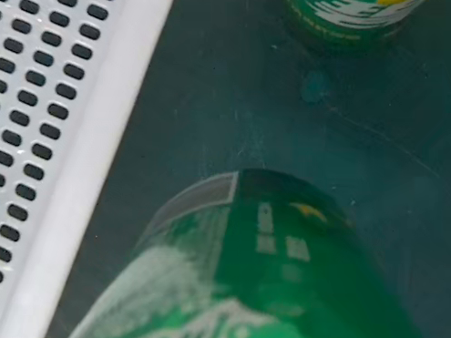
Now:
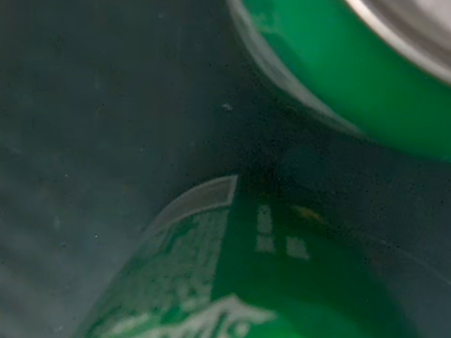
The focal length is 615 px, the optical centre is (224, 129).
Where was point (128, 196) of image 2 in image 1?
[216, 97]
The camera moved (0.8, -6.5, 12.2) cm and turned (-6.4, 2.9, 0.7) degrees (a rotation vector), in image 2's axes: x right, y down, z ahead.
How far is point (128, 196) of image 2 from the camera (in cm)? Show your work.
Same point in image 1: (216, 97)
Lens distortion: small, but non-square pixels can throw off triangulation
Depth by eye ~ 17.2 cm
